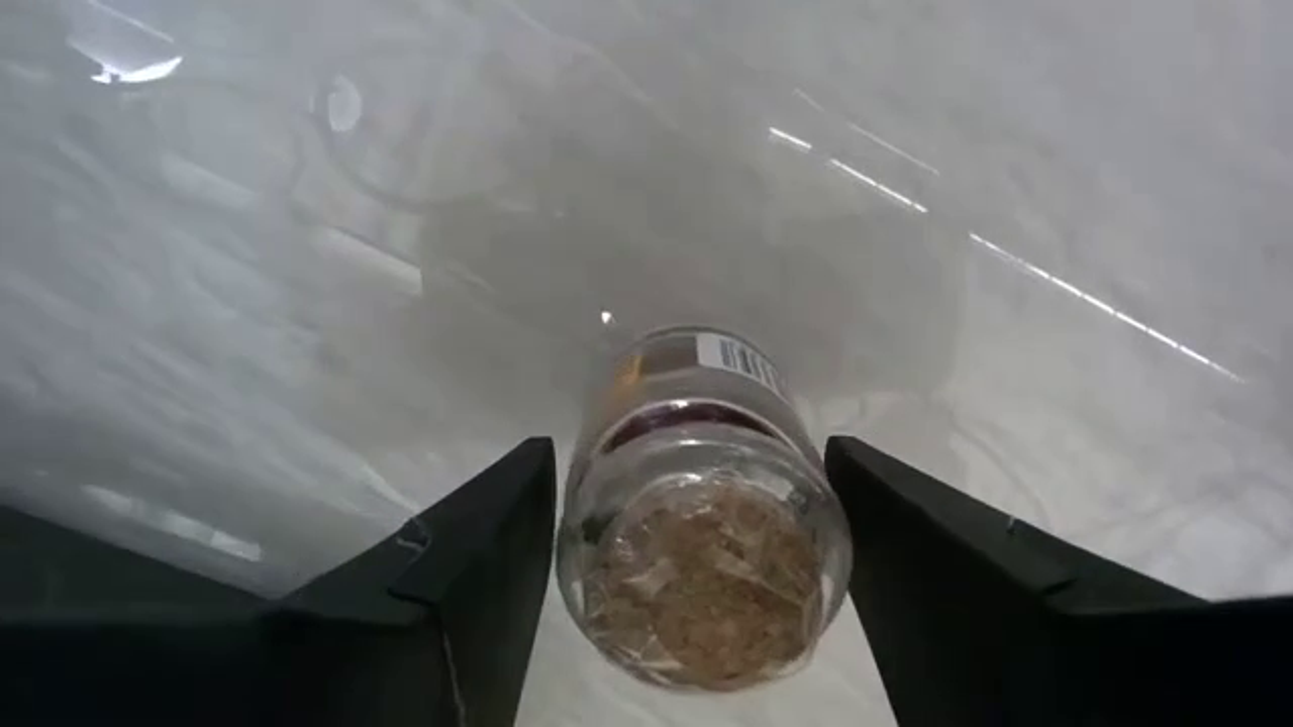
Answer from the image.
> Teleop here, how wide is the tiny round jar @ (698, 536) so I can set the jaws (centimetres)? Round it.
4 cm
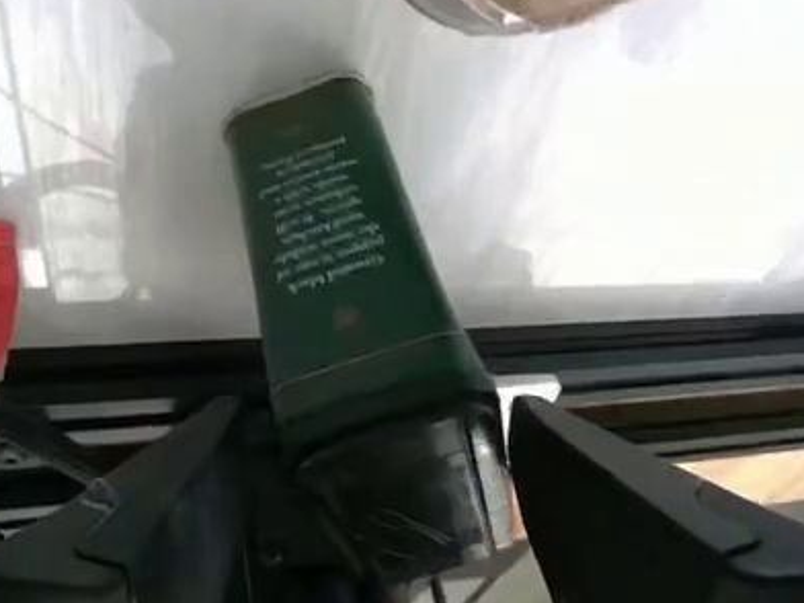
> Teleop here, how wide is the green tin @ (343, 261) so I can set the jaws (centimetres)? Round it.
3 cm
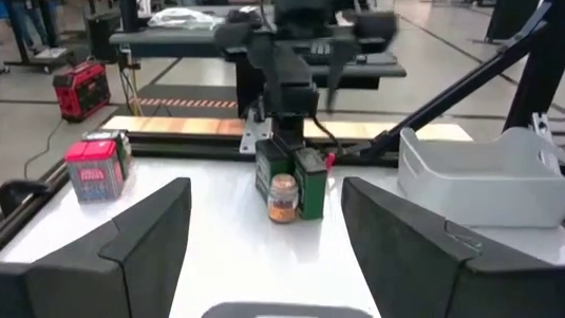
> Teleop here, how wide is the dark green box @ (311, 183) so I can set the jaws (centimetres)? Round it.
4 cm
